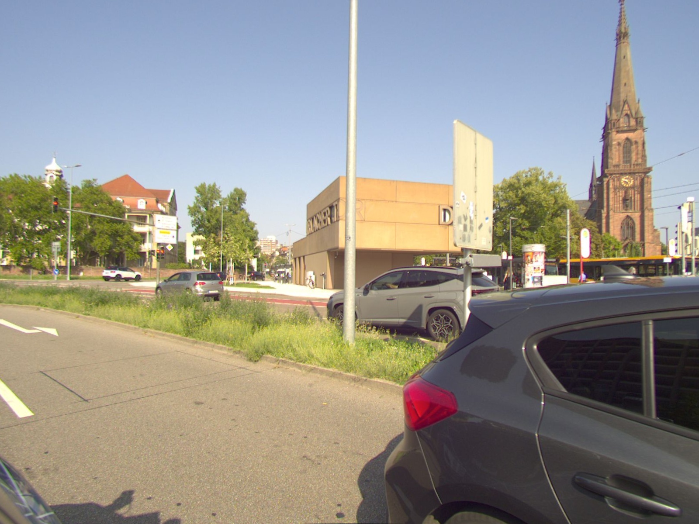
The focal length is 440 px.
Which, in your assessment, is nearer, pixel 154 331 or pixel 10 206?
pixel 154 331

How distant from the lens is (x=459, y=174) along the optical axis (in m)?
5.57

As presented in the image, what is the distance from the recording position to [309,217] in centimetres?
3920

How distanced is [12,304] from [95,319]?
7.66m

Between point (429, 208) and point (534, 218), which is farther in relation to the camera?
point (534, 218)

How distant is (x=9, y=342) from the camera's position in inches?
363

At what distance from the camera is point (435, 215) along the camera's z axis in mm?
30797

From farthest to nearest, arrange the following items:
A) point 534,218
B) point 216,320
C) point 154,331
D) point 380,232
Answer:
point 534,218 > point 380,232 > point 154,331 > point 216,320

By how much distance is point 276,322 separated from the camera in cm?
837

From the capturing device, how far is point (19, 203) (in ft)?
265

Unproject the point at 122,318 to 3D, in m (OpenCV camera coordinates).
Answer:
(-5.80, 1.39, 11.25)

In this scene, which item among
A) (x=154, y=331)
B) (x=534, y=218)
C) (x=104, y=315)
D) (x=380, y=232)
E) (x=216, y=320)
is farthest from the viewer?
(x=534, y=218)

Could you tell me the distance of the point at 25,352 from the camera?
26.5 feet

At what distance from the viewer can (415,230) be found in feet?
99.4

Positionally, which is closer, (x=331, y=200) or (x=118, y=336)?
(x=118, y=336)

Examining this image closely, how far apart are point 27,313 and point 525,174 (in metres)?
78.3

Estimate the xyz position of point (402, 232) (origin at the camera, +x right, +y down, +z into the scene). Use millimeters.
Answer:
(3695, -2001, 30088)

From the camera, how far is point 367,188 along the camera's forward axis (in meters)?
29.5

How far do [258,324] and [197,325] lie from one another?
157 centimetres

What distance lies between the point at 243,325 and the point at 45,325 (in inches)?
293

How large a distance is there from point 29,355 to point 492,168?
27.4ft

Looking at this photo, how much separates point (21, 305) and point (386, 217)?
20.4 metres

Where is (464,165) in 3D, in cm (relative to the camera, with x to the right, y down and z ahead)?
(151, -123, 568)
